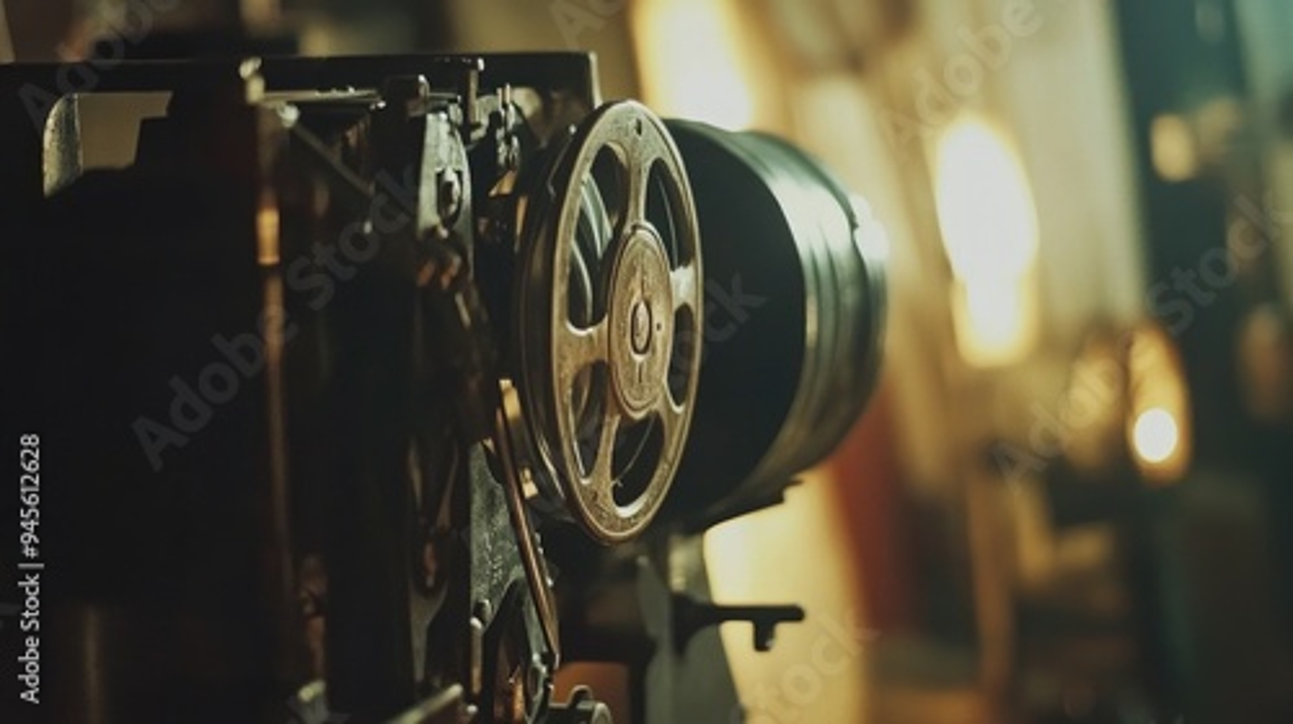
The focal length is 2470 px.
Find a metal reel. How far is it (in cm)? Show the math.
Location: (609, 324)
Edge pixels: (603, 541), (624, 102)
Size in pixels = sqrt((624 - 603)^2 + (541 - 102)^2) = 440 px
Real size ≈ 17.5 cm
Distance = focal length * real size / size in pixels = 2470 * 17.5 / 440 = 98.2 cm
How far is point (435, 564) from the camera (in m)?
0.917
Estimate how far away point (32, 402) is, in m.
0.897
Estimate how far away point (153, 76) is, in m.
0.937
